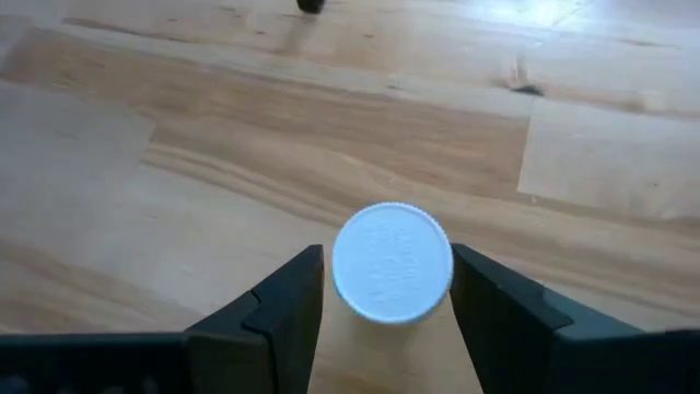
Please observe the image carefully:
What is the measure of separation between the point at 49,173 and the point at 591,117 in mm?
254

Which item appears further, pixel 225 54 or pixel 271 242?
pixel 225 54

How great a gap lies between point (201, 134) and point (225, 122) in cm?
1.3

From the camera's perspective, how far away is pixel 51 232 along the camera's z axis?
16.4 cm

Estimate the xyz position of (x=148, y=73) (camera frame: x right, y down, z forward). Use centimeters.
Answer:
(-11.2, -6.6, 18.8)

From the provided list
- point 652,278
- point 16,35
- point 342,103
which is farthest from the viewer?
point 16,35

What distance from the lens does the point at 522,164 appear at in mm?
144

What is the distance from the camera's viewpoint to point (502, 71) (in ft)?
0.523

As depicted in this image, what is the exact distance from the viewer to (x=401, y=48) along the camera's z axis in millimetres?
171

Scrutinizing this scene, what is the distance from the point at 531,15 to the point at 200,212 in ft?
0.587

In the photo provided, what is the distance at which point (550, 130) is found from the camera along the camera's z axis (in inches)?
5.79

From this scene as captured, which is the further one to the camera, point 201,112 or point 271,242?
point 201,112

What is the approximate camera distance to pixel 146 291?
14.8 centimetres

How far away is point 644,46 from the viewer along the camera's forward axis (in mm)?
154

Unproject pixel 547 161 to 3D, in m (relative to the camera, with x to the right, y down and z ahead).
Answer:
(0.077, -0.014, 0.143)

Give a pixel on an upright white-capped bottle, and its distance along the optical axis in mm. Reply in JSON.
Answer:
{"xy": [391, 263], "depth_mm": 82}

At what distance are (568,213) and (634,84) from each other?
67mm

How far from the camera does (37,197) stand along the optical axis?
0.171 meters
